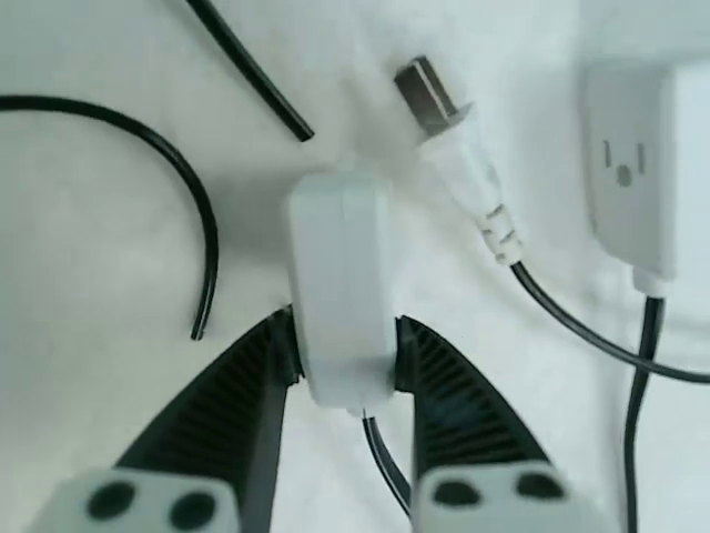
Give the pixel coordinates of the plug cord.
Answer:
(566, 322)

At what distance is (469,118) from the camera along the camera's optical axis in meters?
0.11

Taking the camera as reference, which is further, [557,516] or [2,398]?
[2,398]

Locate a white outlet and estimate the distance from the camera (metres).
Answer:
(627, 167), 0.115 metres

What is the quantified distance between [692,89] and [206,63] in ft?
0.34

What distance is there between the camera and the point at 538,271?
5.54 inches

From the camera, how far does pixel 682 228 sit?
0.359 ft

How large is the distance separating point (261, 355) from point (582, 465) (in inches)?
4.58

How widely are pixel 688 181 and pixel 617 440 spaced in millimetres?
93

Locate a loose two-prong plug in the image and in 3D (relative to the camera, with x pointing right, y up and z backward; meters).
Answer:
(460, 150), at (0.020, 0.025, -0.106)

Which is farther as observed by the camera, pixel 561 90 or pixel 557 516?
pixel 561 90

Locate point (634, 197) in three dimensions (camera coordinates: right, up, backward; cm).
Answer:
(6.2, 1.6, -11.6)

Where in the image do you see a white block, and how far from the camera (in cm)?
(338, 255), 10.6 cm

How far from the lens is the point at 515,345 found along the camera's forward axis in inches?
5.81

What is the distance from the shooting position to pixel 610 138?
11.8cm

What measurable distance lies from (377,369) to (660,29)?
10.9cm

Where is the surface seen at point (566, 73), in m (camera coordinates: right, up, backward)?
(0.050, 0.048, -0.125)

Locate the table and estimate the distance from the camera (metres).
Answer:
(90, 368), 0.139 metres

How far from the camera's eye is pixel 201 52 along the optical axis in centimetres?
11.7

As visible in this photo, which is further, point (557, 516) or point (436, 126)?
point (436, 126)

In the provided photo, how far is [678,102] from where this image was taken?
0.10 m

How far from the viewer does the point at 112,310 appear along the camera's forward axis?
0.13m
